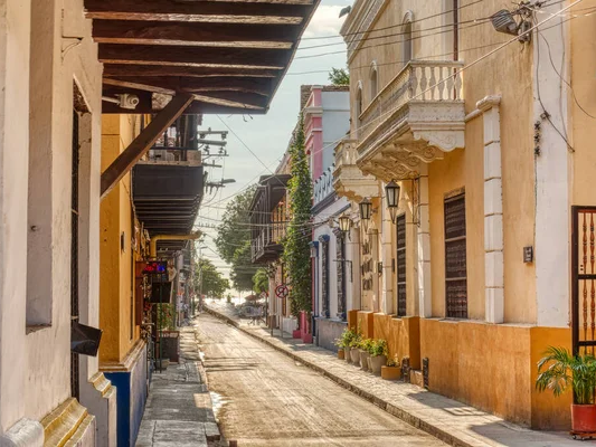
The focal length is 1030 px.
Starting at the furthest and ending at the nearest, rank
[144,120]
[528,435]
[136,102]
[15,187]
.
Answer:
[144,120], [528,435], [136,102], [15,187]

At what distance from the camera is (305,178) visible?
132 feet

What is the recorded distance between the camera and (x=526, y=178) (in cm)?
1385

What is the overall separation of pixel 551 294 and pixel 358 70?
593 inches

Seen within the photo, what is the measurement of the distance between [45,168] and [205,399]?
12.5 m

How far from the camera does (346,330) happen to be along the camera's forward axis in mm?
28559

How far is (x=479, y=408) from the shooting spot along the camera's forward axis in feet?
51.0

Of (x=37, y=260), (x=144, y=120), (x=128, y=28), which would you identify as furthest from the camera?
(x=144, y=120)

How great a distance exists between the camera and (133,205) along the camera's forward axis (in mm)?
15726

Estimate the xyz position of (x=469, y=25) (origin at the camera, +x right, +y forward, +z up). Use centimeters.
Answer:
(275, 1660, 319)

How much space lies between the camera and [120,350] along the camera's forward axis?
10716mm

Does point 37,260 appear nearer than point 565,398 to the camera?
Yes

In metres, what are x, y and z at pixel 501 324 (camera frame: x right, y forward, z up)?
(2.85, 14.45, -1.42)

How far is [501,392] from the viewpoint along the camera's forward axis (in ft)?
46.8

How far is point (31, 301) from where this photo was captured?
5.10 metres

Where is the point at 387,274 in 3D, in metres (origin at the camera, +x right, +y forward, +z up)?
(2.01, 23.15, -1.14)

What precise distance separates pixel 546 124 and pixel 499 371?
3.55m

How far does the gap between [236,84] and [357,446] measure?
5.20 metres

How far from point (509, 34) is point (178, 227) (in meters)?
11.1

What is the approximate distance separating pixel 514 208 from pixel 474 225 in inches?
81.3

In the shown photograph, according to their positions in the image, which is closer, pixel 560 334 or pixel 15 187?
pixel 15 187

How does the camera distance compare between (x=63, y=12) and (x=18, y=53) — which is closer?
(x=18, y=53)

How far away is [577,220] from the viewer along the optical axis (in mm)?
12147
